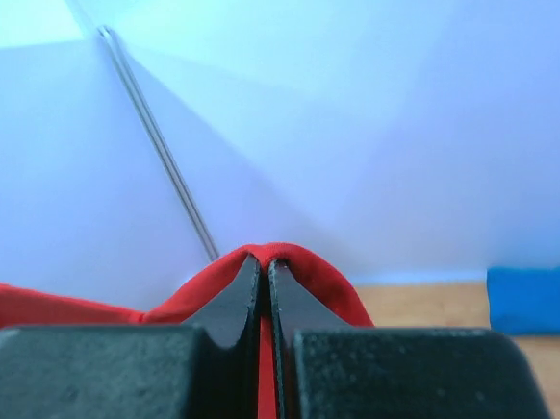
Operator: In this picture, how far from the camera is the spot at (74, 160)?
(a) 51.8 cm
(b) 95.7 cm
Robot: b
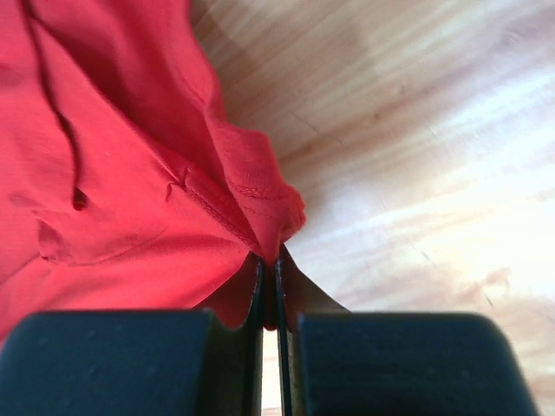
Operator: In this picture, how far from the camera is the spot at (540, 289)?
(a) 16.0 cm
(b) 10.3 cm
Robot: a
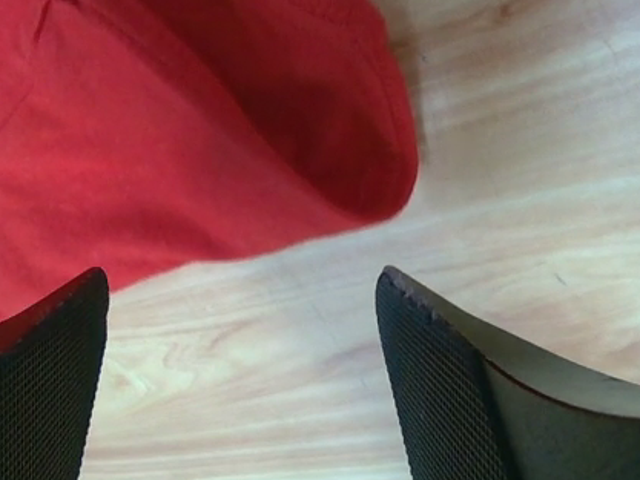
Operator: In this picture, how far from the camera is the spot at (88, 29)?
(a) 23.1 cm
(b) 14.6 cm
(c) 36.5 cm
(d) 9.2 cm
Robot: b
